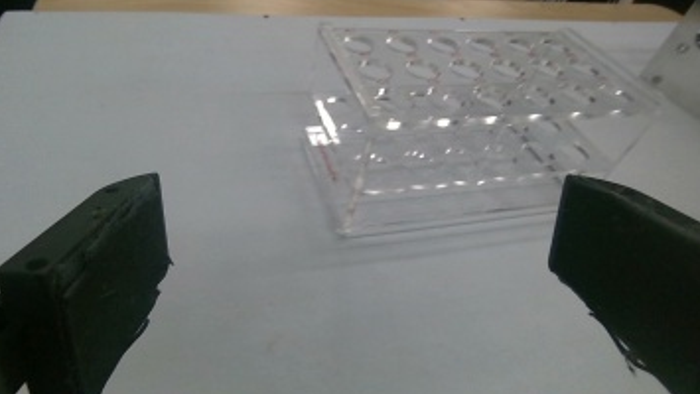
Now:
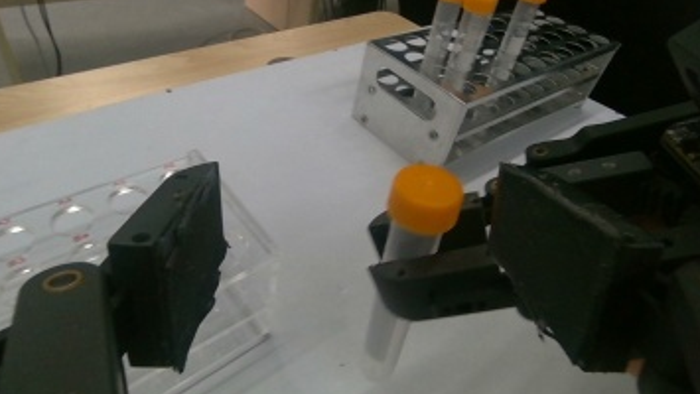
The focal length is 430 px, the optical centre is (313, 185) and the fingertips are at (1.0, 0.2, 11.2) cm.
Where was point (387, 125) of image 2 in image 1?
[690, 85]
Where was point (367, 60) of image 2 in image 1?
[690, 15]
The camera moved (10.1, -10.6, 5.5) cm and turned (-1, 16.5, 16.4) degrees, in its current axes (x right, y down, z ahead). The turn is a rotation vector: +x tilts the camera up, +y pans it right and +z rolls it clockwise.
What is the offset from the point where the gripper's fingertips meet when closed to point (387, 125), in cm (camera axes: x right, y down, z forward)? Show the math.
In image 1: (690, 85)
Lens distortion: small
Without the rotation = (690, 85) rotated by (1, -16.5, -16.4) degrees = (479, 24)
Shift in y = 24 − 125 = -101 px
Pixels from centre = 24 − 185 = -161 px
Depth = (focal length × move down − pixels from centre × move ahead) ÷ shift = (430 × (-10.6) − (-161) × 5.5) ÷ (-101) = (-4558 − (-885.5)) ÷ (-101) = -3672.5 ÷ (-101) = 36.4 cm
Right of the camera = (x − centre x) × depth ÷ focal length = (387 − 313) × 36.4 ÷ 430 = 6.3 cm
Down from the camera = (y − centre y) × depth ÷ focal length = (125 − 185) × 36.4 ÷ 430 = -5.1 cm
Offset = (right, down, depth) − fingertips = (6.3, -5.1, 36.4) − (1.0, 0.2, 11.2) = (5.3, -5.3, 25.2) cm
Between the fingers? no
